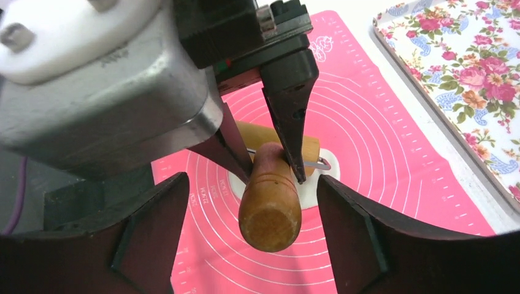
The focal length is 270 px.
1. Let me know the depth of the wooden rolling pin at column 270, row 211. A rough figure will do.
11 cm
